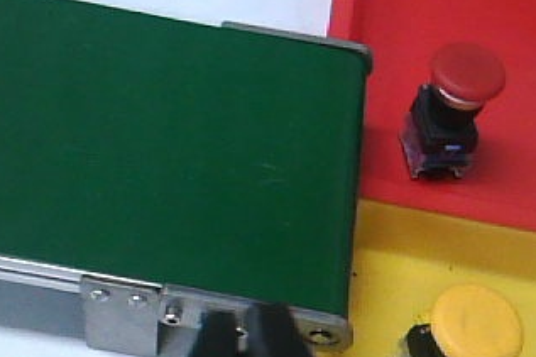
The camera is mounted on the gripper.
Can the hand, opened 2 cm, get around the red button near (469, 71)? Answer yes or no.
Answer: No
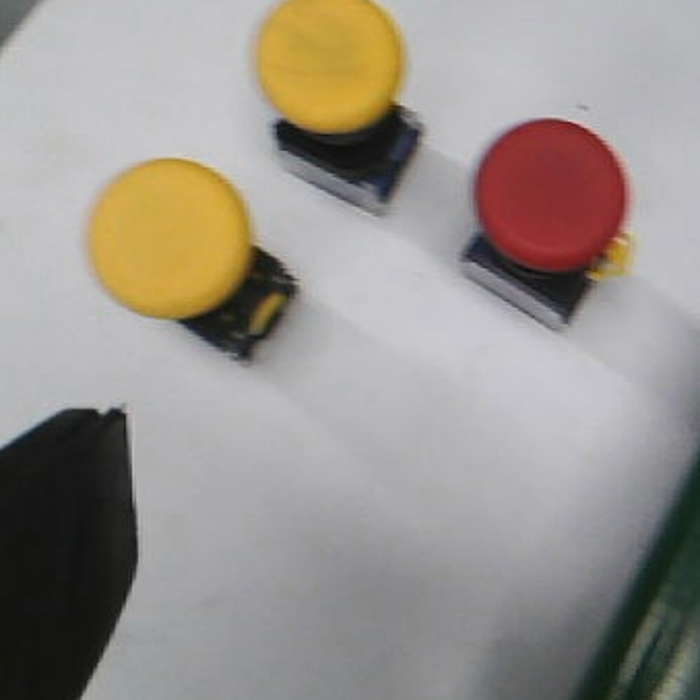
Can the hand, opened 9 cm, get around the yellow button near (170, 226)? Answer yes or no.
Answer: Yes
